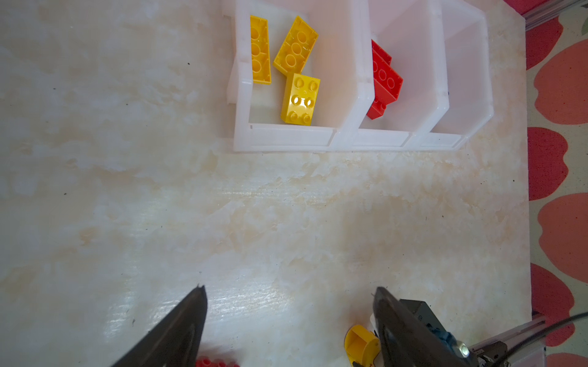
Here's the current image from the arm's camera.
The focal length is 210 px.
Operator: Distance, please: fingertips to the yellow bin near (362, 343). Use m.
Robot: Right now, the yellow bin near (362, 343) is 0.232 metres from the gripper tips.
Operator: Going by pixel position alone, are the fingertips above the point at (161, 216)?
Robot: No.
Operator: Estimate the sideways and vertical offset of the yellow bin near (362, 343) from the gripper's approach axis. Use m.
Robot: To center the yellow bin near (362, 343) on the tool axis, the gripper moves 0.092 metres right and 0.197 metres down.
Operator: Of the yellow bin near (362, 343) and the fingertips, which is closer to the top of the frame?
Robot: The fingertips are nearer the top of the frame than the yellow bin near (362, 343).
